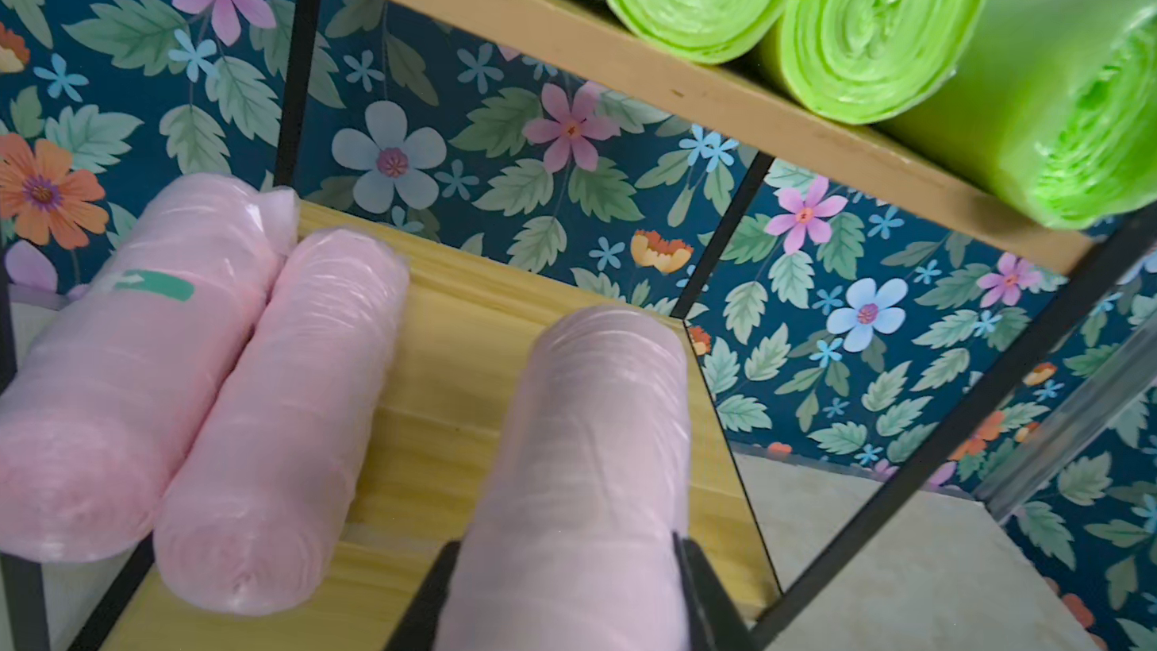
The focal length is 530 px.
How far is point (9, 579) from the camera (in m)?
0.190
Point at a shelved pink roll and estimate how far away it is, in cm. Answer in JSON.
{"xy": [71, 461], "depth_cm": 13.0}
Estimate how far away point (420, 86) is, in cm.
40.8
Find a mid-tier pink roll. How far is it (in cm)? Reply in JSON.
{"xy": [261, 494], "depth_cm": 13.6}
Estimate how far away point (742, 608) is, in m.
0.222
